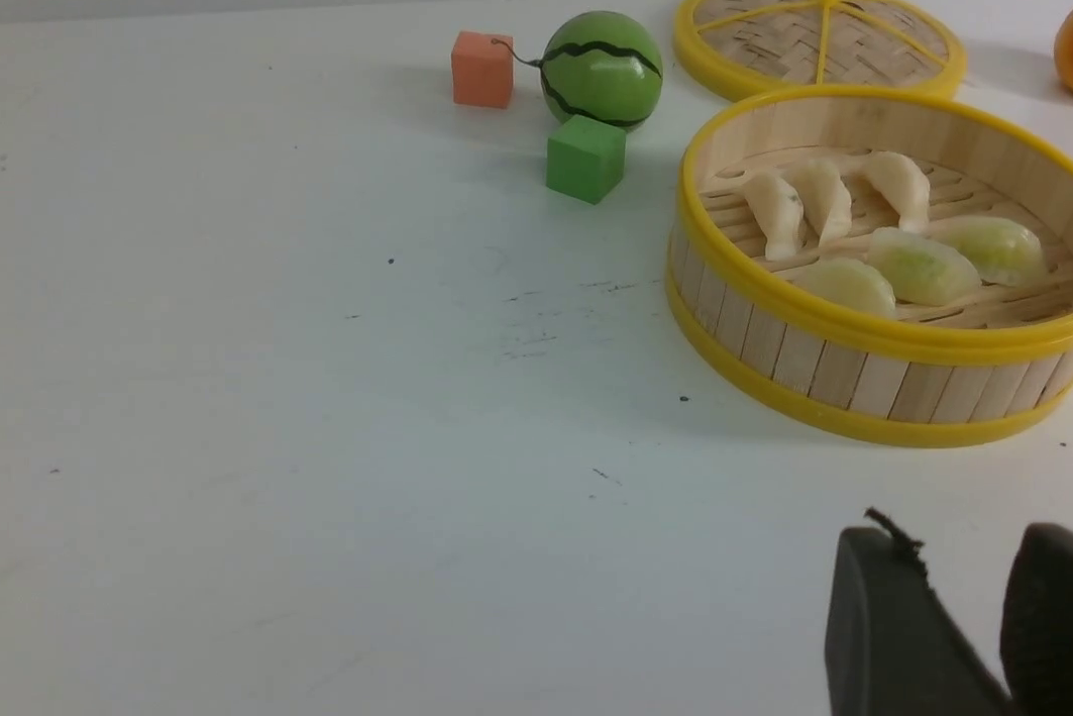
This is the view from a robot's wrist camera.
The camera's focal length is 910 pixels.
the cube at [584, 143] broader than 8.4 centimeters
=> no
